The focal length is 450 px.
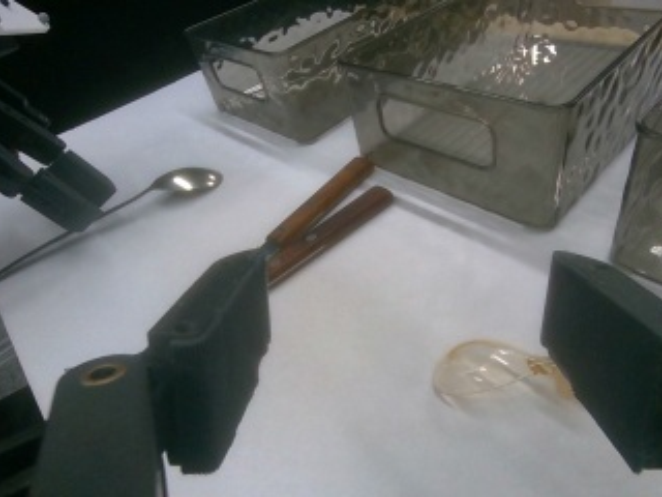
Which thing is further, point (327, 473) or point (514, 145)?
point (514, 145)

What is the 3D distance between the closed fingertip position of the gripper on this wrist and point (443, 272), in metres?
0.136

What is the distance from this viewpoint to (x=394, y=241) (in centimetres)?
26.5

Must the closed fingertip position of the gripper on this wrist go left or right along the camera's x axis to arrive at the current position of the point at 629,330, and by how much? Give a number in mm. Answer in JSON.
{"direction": "right", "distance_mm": 31}

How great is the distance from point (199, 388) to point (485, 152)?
222 millimetres

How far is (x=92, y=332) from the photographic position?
0.883ft

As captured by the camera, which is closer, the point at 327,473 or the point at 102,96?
the point at 327,473

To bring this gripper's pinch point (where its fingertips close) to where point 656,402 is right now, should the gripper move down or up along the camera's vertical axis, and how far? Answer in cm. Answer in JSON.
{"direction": "down", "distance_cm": 1.7}

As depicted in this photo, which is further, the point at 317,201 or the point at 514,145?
the point at 317,201

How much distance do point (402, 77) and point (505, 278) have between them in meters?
0.124

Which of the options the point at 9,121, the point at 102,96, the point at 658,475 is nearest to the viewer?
the point at 658,475

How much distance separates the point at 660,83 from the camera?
10.88 inches

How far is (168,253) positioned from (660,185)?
10.94 inches

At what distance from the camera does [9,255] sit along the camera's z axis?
13.68 inches

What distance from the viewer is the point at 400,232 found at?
26.9 cm

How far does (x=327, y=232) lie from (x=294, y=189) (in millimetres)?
72

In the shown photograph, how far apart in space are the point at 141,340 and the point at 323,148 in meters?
0.196

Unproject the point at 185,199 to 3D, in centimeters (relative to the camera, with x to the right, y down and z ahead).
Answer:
(-11.0, -3.7, 35.3)

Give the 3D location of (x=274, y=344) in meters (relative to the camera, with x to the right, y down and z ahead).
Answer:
(-0.028, 0.049, 0.231)

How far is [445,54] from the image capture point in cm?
35.4

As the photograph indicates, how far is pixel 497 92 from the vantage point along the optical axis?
1.191ft

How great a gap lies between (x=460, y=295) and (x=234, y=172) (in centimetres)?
21.7

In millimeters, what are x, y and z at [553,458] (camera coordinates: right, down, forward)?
(83, 78, 160)

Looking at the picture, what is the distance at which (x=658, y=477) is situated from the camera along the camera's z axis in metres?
0.147

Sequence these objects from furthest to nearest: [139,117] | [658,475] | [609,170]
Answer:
[139,117]
[609,170]
[658,475]

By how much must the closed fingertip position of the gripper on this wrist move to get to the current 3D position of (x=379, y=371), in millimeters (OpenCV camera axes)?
(5, 50, 93)

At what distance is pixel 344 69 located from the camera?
282mm
